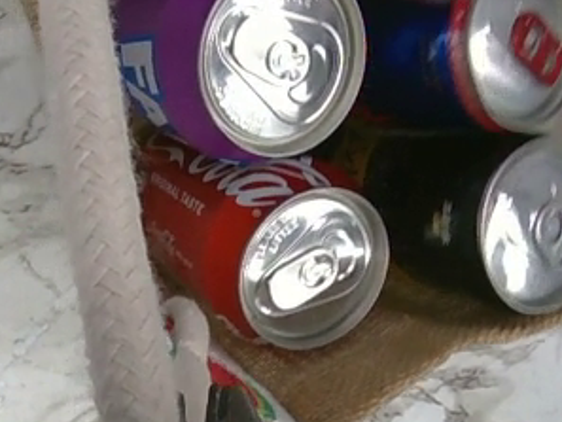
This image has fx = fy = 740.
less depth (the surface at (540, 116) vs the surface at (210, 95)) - the surface at (210, 95)
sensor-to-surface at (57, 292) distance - 31.8 cm
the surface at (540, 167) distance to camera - 24.0 cm
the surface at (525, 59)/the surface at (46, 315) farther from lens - the surface at (46, 315)
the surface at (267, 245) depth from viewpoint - 22.1 cm
